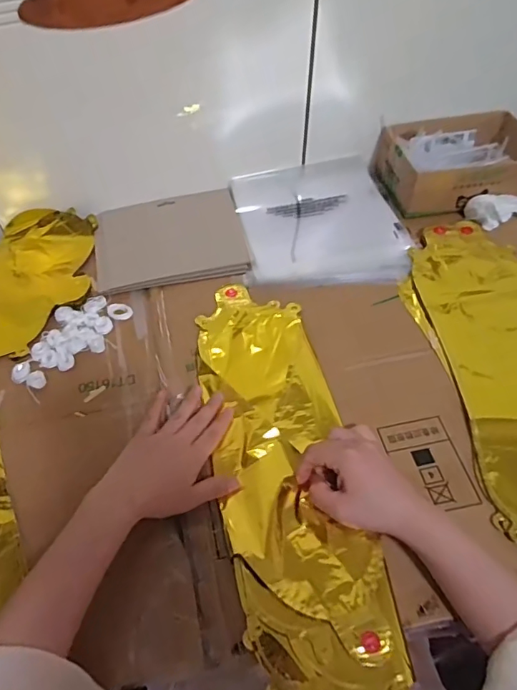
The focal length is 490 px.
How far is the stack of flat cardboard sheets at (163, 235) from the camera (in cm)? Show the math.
Edges: (94, 256), (244, 231)
True size ~ 21.0 cm
Size in pixels = sqrt((244 - 94)**2 + (256 - 231)**2) = 152 px
Depth = focal length * true size / size in pixels = 490 * 21.0 / 152 = 67.7 cm
